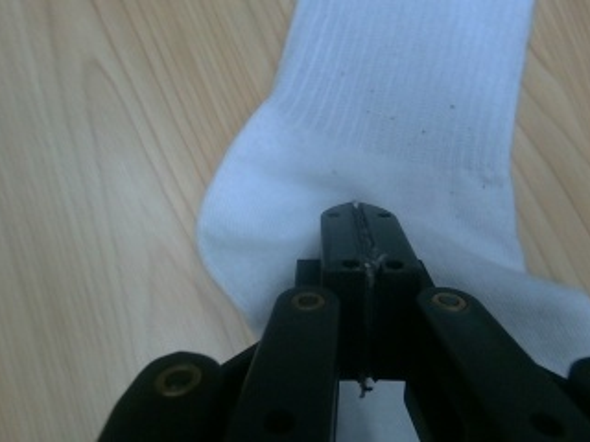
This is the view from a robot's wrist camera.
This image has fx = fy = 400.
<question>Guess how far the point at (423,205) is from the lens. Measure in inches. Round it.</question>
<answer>Looks like 4 inches.</answer>
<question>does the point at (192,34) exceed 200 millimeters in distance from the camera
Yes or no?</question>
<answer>No</answer>
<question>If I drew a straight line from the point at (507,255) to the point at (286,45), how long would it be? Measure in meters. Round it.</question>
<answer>Around 0.09 meters.</answer>
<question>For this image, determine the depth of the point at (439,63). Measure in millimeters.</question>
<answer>I'd estimate 119 millimeters.</answer>
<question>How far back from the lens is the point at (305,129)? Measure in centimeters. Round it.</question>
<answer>It's 12 centimeters away.</answer>
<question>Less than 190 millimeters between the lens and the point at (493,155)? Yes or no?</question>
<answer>Yes</answer>
